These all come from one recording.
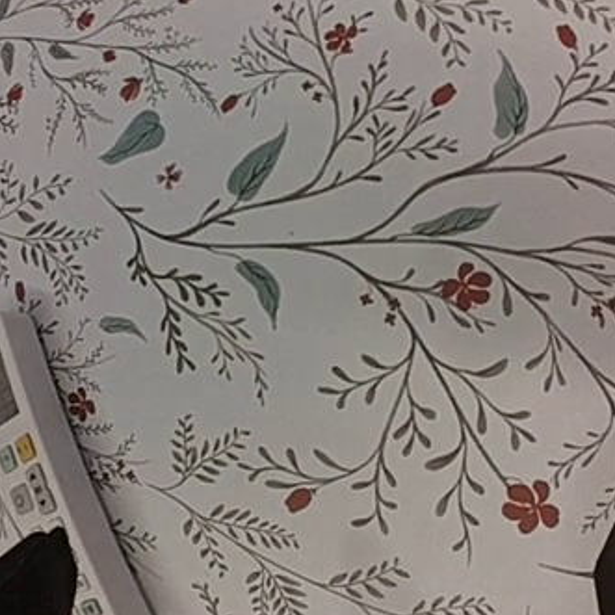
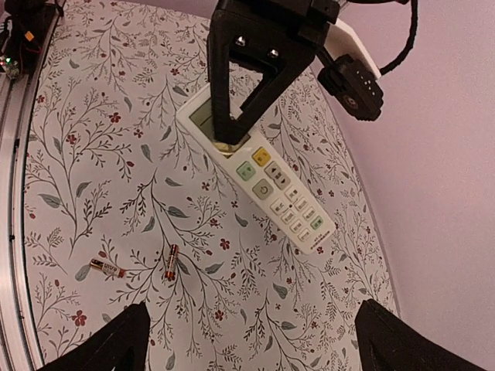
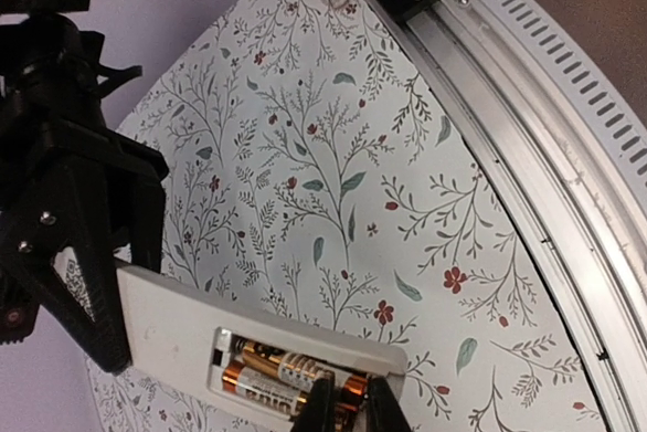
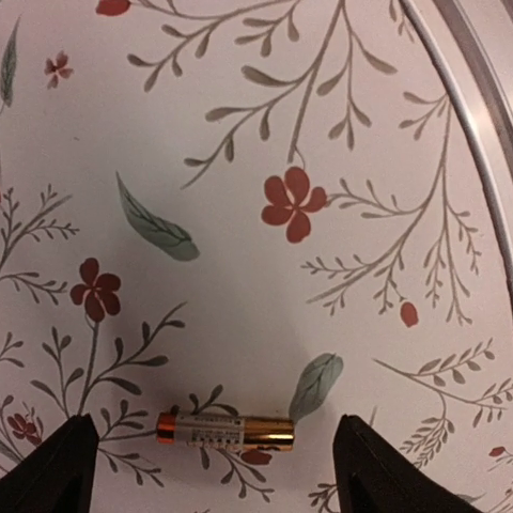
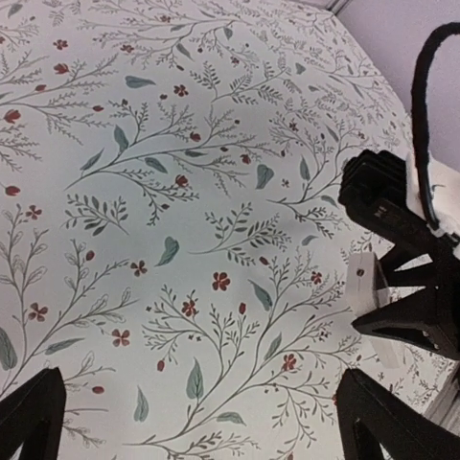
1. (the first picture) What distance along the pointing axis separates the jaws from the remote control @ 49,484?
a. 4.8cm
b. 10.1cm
b. 10.1cm
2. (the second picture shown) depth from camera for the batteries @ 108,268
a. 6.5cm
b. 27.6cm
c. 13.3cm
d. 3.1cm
b. 27.6cm
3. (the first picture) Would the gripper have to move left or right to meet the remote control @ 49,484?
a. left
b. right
a. left
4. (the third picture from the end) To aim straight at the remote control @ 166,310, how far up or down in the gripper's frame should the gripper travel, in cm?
up by 0.3cm
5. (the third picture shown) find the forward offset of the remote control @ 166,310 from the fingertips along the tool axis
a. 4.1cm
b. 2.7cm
b. 2.7cm
